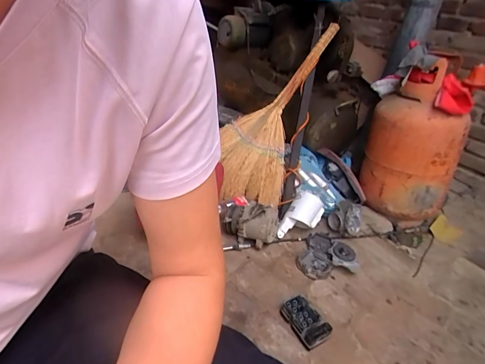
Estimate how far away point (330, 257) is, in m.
1.09
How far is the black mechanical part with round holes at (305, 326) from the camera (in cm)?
85.9
